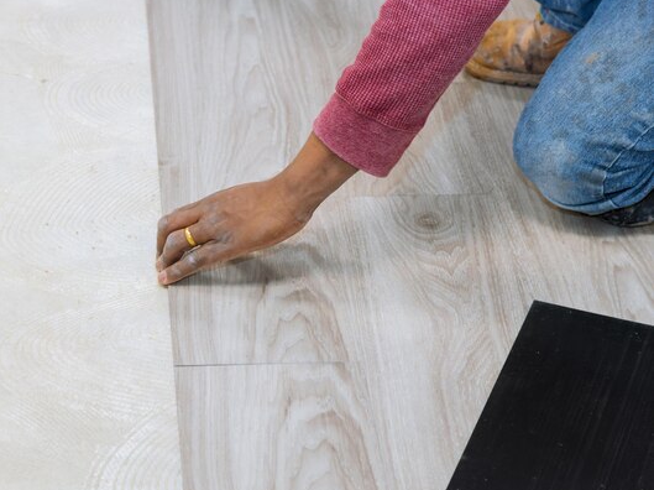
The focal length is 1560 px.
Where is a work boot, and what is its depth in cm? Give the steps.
Location: (517, 51)
Opposite edges: (466, 69), (570, 34)
Span in the image = sqrt((570 - 466)^2 + (69 - 34)^2) = 110 px
Real span: about 14.7 cm
Depth = focal length * real span / span in the image = 1560 * 14.7 / 110 = 208.5 cm
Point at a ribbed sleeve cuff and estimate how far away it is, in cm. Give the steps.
Location: (360, 137)
Opposite edges: (318, 115), (399, 157)
Span in the image = sqrt((399 - 318)^2 + (157 - 115)^2) = 91 px
Real span: about 9.7 cm
Depth = focal length * real span / span in the image = 1560 * 9.7 / 91 = 166.3 cm
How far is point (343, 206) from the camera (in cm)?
189.3
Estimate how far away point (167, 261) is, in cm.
175.2
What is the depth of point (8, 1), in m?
2.138
